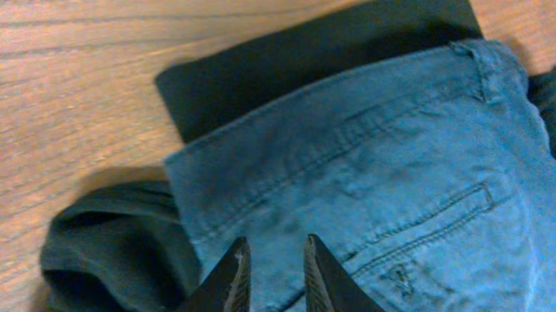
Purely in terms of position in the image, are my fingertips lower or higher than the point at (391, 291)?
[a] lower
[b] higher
[b] higher
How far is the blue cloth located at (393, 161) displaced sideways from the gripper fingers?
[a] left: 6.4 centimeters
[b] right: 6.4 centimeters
[b] right: 6.4 centimeters
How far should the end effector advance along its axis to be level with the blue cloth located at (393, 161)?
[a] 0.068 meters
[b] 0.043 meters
[a] 0.068 meters
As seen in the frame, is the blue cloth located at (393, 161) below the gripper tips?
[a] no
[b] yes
[a] no
